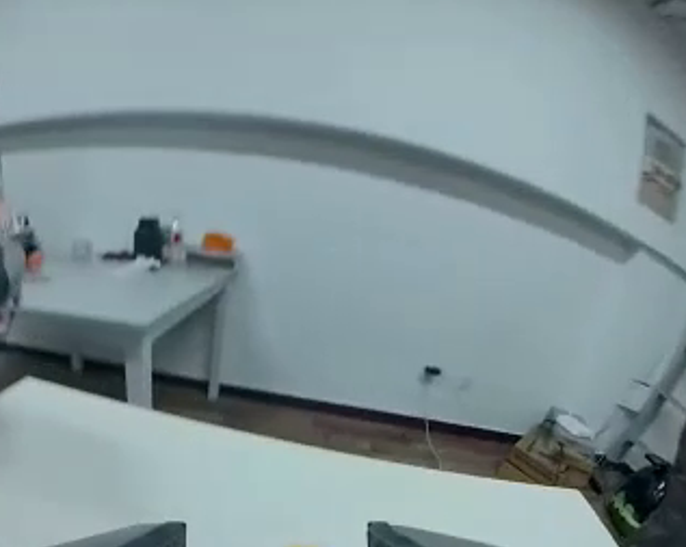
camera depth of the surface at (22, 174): 1.39 m
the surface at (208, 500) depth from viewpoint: 0.24 m
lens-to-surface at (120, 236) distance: 1.55 m
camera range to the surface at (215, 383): 1.70 m
